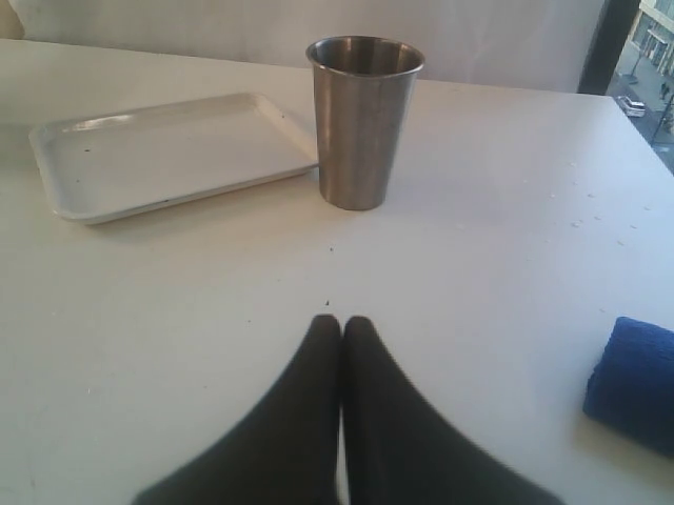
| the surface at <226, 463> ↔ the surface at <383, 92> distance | 32.8 cm |
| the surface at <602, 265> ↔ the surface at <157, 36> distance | 65.8 cm |
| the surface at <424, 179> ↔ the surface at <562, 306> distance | 18.8 cm |
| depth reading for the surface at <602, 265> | 41.2 cm |
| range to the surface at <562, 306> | 37.1 cm |
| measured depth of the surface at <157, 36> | 75.7 cm |
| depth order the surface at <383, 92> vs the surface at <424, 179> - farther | the surface at <424, 179> |
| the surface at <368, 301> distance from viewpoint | 36.6 cm |
